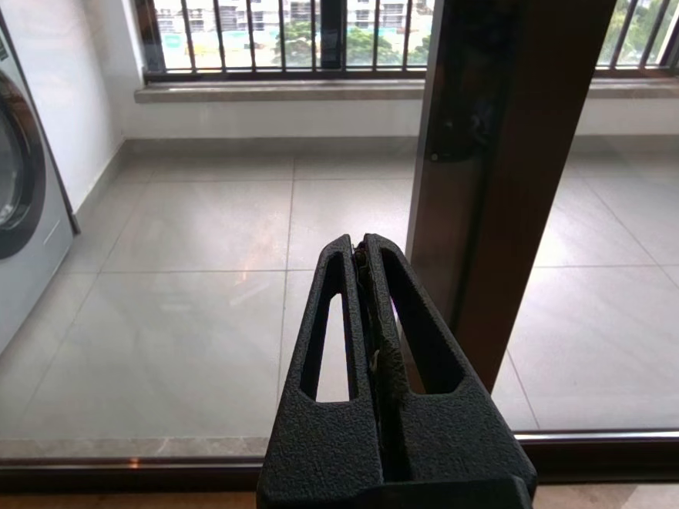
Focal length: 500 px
Can you tell how far the spot at pixel (591,185) is from the camera? Roughly is fine.
Approx. 2.0 meters
Depth of the dark upright stile at (488,178) from the viewer? Roughly is fine.
Approx. 0.5 meters
What depth would a depth sensor at the camera report for the floor track at (133,470)? Roughly is fine.
Approx. 0.9 meters
How far does the camera sit from the spot at pixel (156,359)? Roughly is fine.
Approx. 1.3 meters
The spot at pixel (102,397) nearer to the lens than the spot at pixel (385,185)? True or false?
True
Determine whether the spot at pixel (567,503) is located at a distance greater than 0.63 meters from the camera. True or false?
True
Between the floor track at (133,470) and the dark upright stile at (488,178), what's the distance? Roughly is fine.
Approx. 0.9 meters
